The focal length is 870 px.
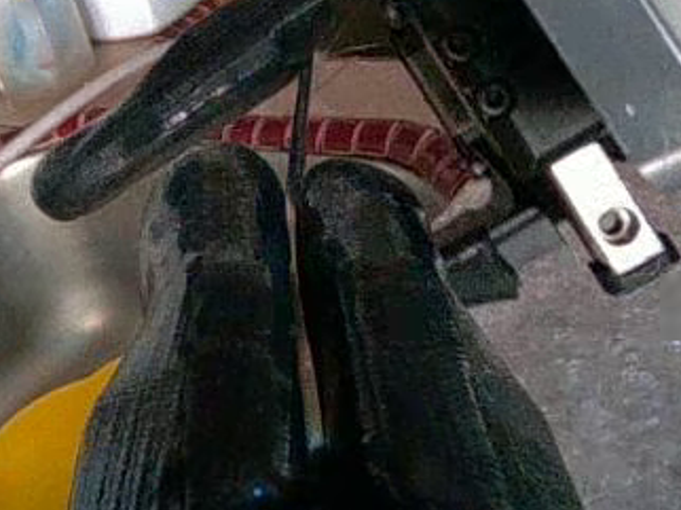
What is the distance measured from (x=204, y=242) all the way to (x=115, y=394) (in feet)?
0.06

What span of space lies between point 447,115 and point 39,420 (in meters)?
0.36

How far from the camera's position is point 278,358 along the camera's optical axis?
66 mm

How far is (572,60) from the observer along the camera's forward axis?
113mm

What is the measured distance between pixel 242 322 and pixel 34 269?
0.49m

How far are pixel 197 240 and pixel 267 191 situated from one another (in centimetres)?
1.6

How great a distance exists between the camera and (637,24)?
0.336 ft

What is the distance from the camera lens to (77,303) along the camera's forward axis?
54.0 centimetres

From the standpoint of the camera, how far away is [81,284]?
1.763ft

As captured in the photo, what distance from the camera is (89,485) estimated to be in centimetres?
6.2

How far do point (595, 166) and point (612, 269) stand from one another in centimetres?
1.6

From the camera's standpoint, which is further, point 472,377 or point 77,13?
point 77,13

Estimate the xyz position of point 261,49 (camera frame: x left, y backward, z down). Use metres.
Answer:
(0.014, -0.144, -0.035)

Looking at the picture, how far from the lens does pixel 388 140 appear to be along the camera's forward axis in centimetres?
39.3

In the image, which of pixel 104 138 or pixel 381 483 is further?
pixel 104 138

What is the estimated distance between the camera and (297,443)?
0.210ft

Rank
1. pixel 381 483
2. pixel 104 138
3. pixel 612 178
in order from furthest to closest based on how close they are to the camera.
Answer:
pixel 104 138
pixel 612 178
pixel 381 483

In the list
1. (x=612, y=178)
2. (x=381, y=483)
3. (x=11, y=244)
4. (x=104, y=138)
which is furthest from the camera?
(x=11, y=244)

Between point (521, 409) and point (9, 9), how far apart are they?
1.736 feet

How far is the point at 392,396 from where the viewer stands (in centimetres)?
6.7

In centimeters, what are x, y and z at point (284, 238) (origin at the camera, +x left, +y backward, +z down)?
(0.6, -8.7, -0.2)

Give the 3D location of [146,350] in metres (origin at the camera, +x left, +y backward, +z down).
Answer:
(0.015, -0.068, 0.008)

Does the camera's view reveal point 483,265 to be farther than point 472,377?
Yes
